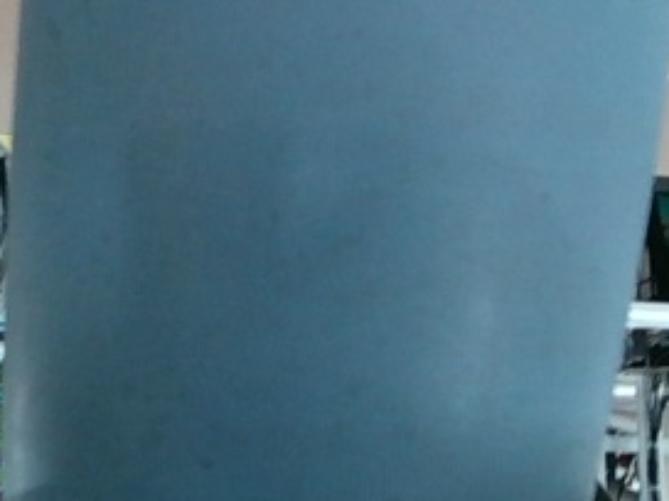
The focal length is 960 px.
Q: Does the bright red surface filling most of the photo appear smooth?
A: The surface is blue, not red.
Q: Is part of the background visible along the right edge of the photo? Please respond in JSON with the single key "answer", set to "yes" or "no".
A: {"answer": "yes"}
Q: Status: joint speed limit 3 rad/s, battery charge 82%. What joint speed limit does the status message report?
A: The reported joint speed limit is 3 rad/s.
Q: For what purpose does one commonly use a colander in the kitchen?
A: A colander is commonly used to drain water from foods such as pasta or washed vegetables.
Q: Compute the depth of the spot located at column 330, row 315 in camera coordinates. I need it in centimeters. Number only.
A: 9.2
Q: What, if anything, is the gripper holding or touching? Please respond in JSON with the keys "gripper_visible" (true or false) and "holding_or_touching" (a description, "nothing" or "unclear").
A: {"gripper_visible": false, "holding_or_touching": "unclear"}
